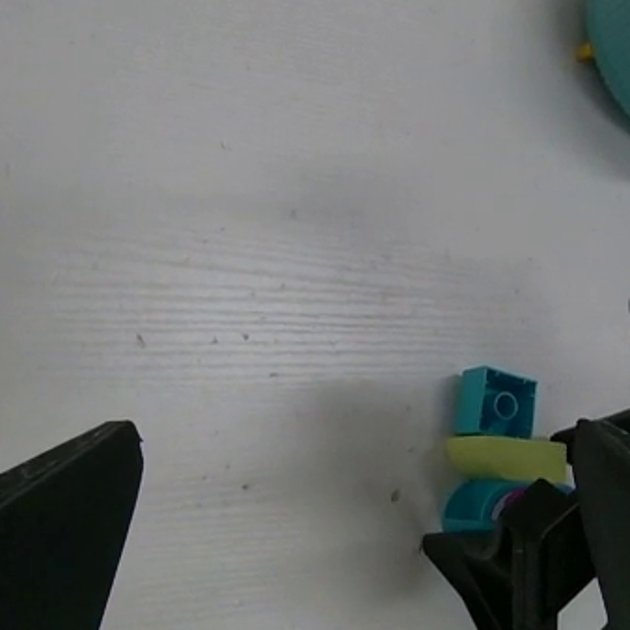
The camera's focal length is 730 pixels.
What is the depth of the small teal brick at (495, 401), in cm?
35.5
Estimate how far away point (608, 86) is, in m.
0.418
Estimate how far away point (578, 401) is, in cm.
39.2
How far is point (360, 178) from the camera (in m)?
0.349
